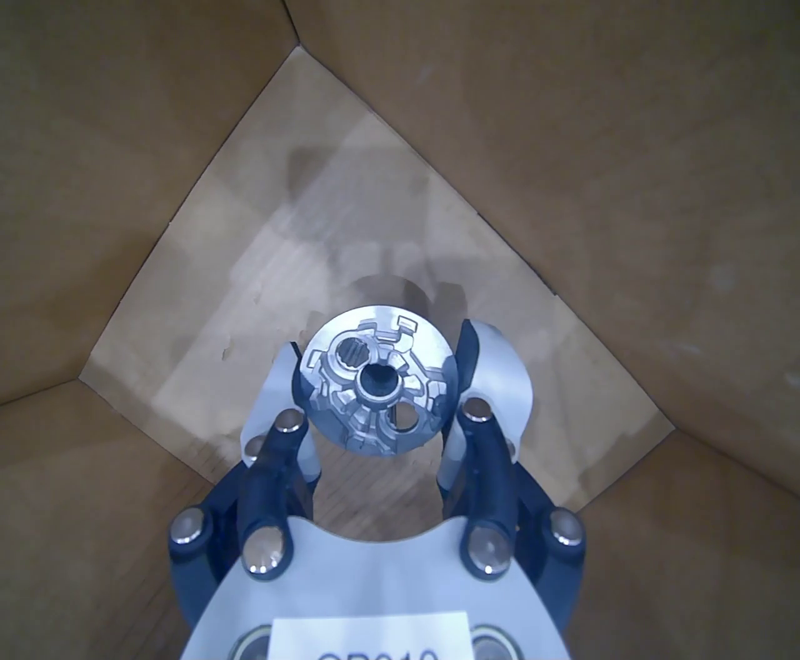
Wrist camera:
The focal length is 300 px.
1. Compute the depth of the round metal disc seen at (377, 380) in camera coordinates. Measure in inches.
4.1
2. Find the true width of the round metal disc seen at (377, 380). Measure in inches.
2.1
